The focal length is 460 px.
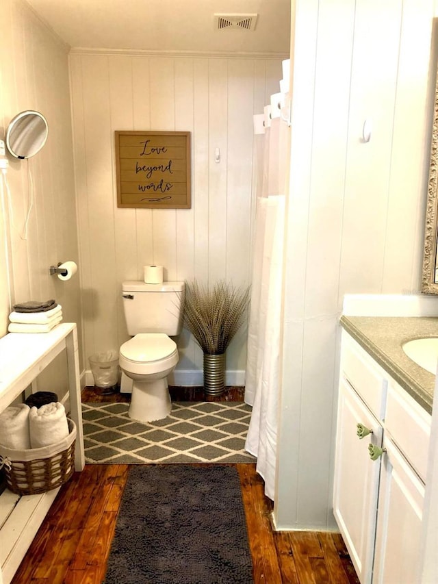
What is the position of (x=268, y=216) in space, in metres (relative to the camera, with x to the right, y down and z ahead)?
(0.25, -0.37, 2.28)

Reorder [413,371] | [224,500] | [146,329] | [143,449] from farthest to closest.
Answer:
[146,329], [143,449], [224,500], [413,371]

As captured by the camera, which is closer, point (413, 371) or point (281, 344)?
point (413, 371)

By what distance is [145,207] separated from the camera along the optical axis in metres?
3.19

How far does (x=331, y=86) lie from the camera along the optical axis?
165 cm

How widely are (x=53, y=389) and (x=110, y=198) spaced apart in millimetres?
1320

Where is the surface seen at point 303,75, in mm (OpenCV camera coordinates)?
(302, -772, 1646)

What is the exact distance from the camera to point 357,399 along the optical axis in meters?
1.57

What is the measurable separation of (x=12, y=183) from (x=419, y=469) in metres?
2.01

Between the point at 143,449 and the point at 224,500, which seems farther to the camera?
the point at 143,449

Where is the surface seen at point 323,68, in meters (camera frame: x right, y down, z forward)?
(0.37, -0.79, 1.64)

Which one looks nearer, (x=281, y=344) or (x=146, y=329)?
(x=281, y=344)

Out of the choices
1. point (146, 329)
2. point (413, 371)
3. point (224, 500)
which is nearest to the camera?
point (413, 371)

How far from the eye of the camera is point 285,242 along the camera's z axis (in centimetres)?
177

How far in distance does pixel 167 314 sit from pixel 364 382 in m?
1.82

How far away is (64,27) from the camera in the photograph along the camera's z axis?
2611 millimetres

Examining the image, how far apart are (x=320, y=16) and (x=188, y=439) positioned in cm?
215

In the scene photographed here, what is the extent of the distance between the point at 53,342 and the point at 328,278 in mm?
1166

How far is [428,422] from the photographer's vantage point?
106 centimetres

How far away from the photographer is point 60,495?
2.15m

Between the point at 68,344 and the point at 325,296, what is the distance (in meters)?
1.24

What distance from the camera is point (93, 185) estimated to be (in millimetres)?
3154

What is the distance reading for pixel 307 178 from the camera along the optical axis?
1708 mm
